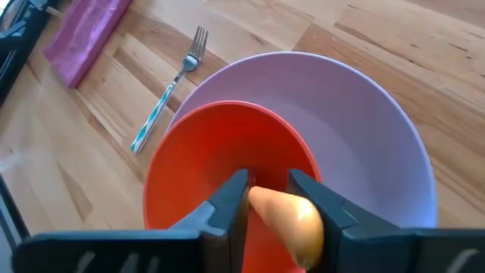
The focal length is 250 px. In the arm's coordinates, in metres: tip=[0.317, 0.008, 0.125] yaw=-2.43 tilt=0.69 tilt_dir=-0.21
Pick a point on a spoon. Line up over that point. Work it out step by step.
Spoon: at (292, 220)
Going straight down, the gripper lands at: (323, 181)
Error right in the image ≈ 0.019 m (as if seen from straight overhead; perspective puts the point's pixel left of the landing spot)
Error up in the image ≈ -0.012 m
Image right, in the arm's axes = (cos(yaw), sin(yaw)) = (cos(-2.43), sin(-2.43)) = (-0.757, -0.653)
Image up, in the arm's axes = (-sin(yaw), cos(yaw)) = (0.653, -0.757)
Move = error right × image right + error up × image up = 0.019 × (-0.757, -0.653) + (-0.012) × (0.653, -0.757) = (-0.022, -0.003) m
Goal = tip + move = (0.317, 0.008) + (-0.022, -0.003) = (0.295, 0.005) m
Length of the move = √((-0.022)² + (-0.003)²) = 0.022 m
Lined up before the move (within 0.02 m)? 0.022 ≥ 0.02, so no
